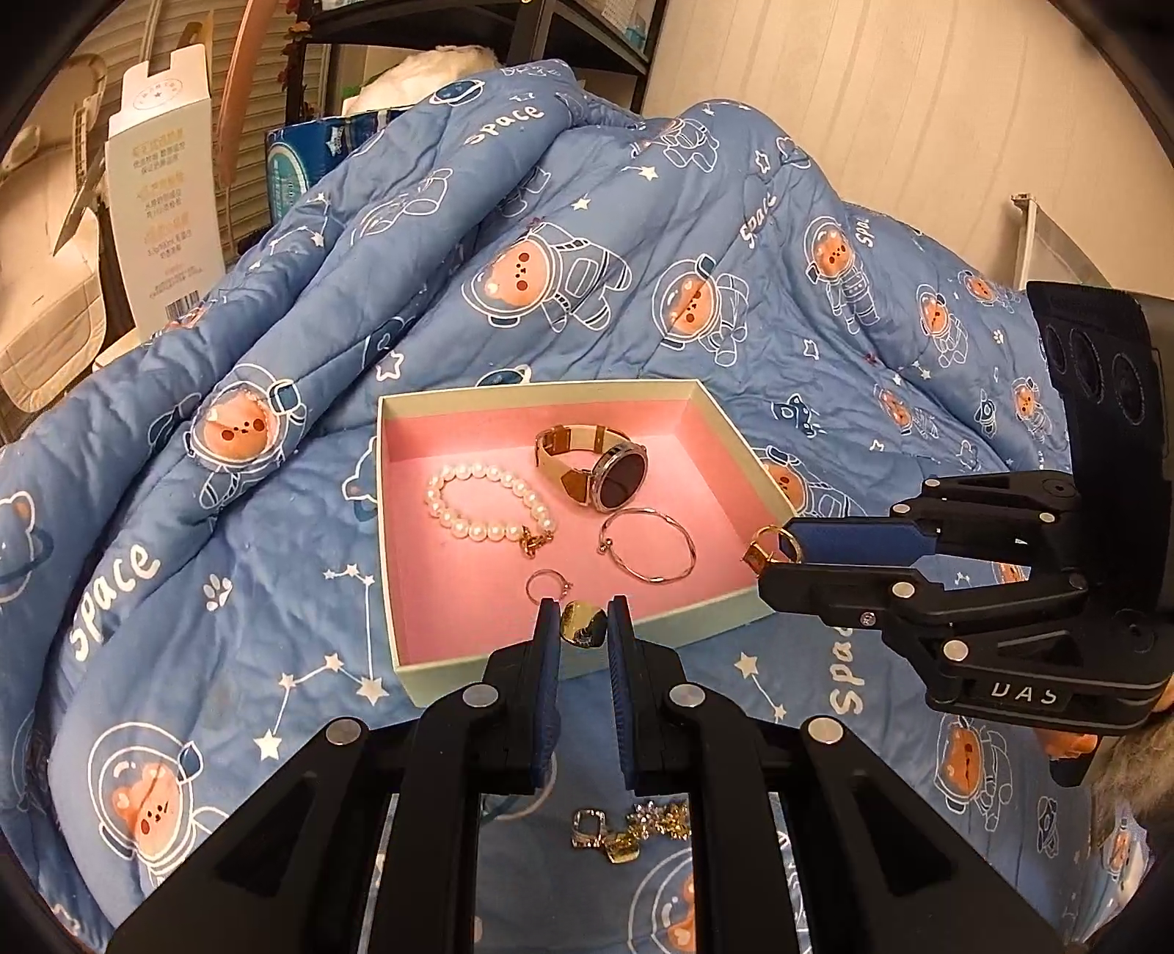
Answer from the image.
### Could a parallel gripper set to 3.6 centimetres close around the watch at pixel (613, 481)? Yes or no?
no

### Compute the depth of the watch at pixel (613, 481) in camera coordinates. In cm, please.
24.1

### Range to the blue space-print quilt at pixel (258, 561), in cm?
17.9

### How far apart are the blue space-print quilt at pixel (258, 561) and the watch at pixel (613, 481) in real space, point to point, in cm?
19.3

